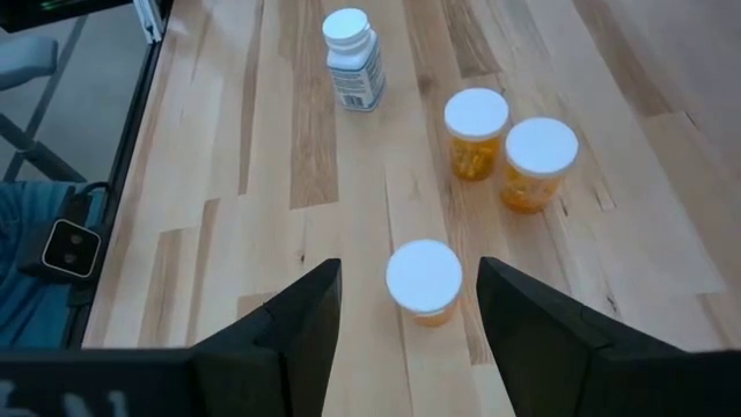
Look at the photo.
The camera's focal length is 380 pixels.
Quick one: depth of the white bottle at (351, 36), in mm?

311mm

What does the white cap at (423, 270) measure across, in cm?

4.4cm

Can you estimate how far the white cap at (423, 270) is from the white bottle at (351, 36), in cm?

20.5cm

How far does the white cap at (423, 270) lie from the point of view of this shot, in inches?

8.9in

